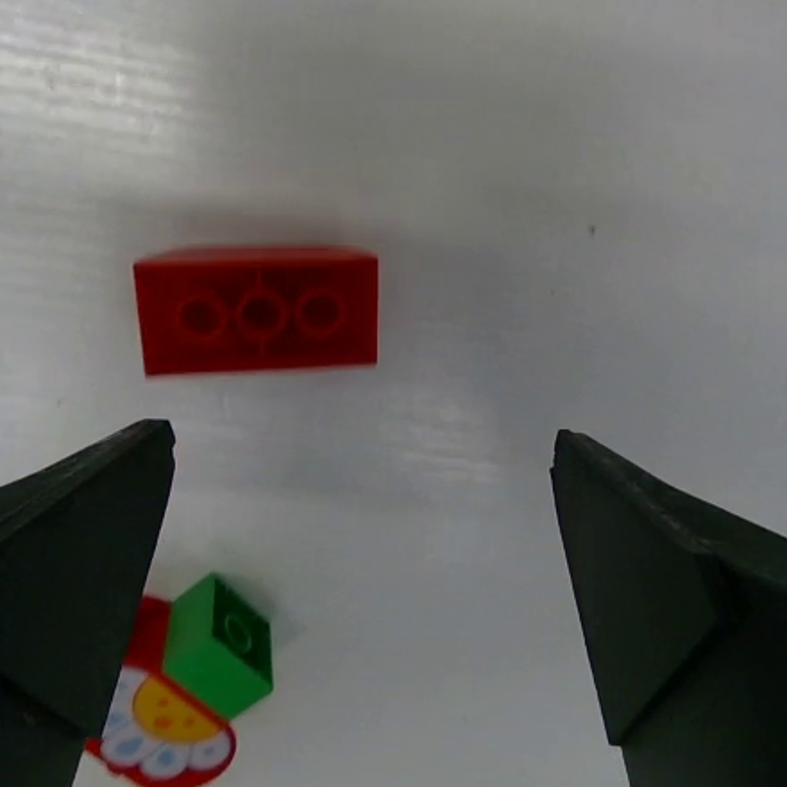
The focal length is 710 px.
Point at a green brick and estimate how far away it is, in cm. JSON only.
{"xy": [217, 653], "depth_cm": 21.5}
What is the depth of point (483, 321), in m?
0.23
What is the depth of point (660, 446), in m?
0.26
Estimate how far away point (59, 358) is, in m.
0.20
